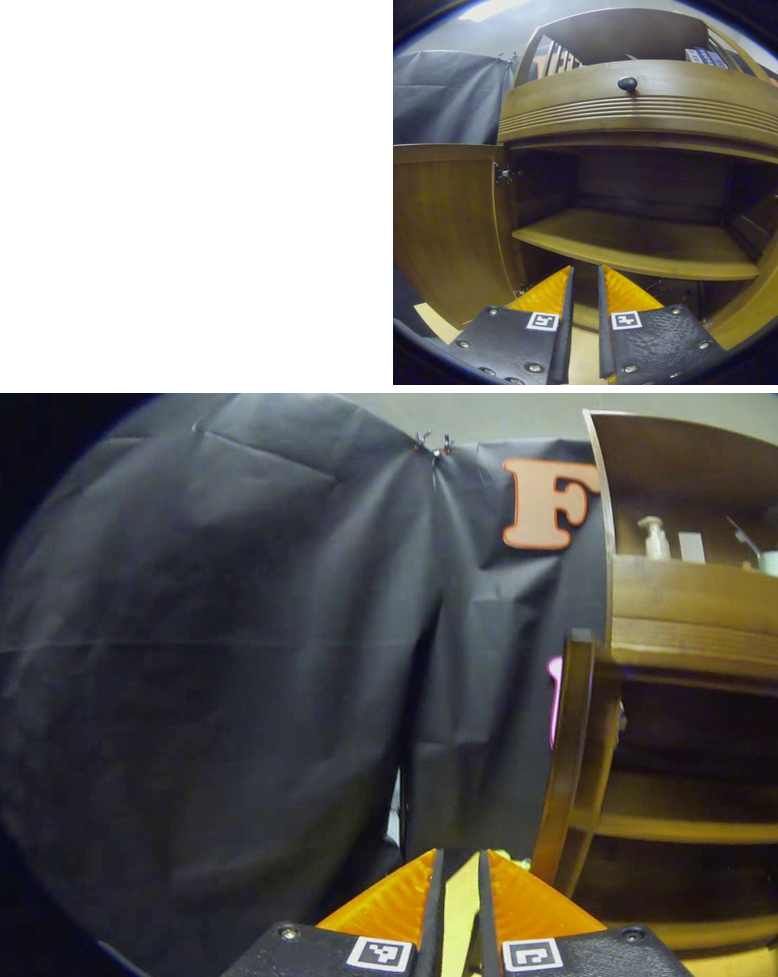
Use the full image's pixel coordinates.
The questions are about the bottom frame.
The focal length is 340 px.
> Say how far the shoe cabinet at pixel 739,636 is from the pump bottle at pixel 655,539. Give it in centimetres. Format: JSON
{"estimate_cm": 37.5}
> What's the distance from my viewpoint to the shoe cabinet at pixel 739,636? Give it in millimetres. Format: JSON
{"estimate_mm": 197}
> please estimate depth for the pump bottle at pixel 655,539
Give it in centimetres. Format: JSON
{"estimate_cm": 42.6}
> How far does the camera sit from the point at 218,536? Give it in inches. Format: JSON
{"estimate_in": 15.8}
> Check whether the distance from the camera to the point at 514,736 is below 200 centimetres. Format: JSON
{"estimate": true}
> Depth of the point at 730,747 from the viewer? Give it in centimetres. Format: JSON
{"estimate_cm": 37.7}
